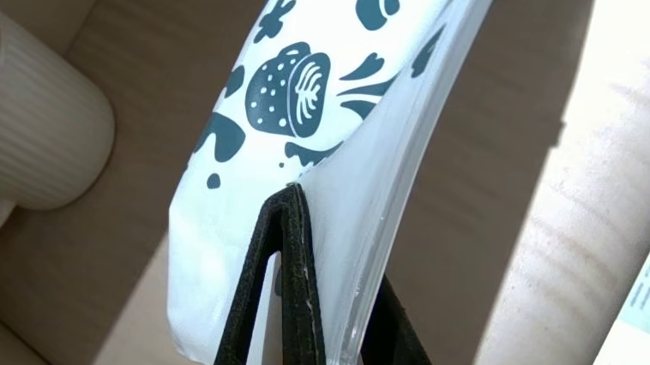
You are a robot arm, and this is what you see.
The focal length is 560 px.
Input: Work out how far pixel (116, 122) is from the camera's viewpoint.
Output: 337 mm
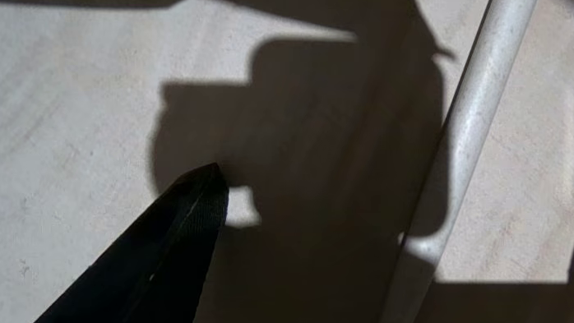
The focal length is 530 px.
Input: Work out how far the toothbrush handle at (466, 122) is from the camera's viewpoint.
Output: 122 mm
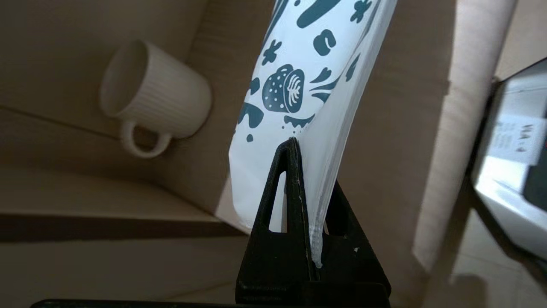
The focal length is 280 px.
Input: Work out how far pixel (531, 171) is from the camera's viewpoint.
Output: 559 mm
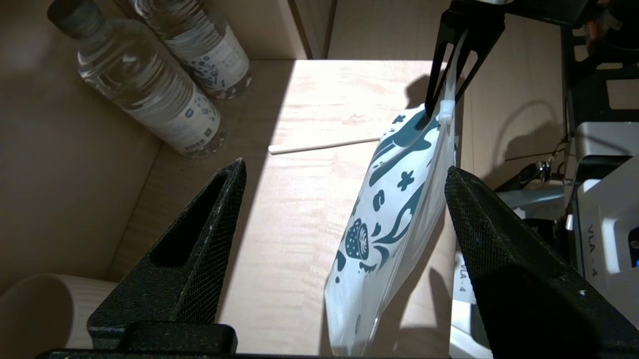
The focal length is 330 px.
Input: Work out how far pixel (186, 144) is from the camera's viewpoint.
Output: 357 mm
